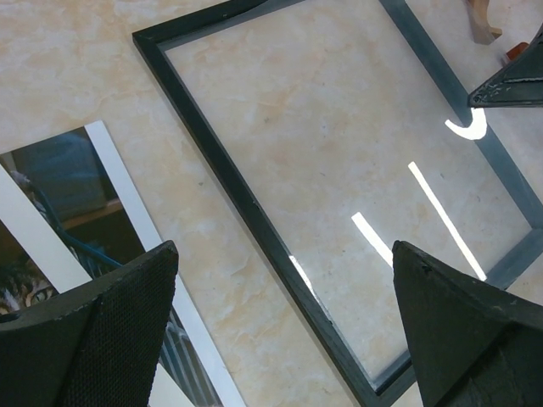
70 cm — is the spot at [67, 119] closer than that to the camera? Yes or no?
yes
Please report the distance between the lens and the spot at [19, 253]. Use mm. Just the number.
304
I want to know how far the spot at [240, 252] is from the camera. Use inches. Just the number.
13.9
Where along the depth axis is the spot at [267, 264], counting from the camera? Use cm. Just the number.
35.6
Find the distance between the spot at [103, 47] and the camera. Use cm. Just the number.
36.8
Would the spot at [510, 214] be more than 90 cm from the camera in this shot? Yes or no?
no
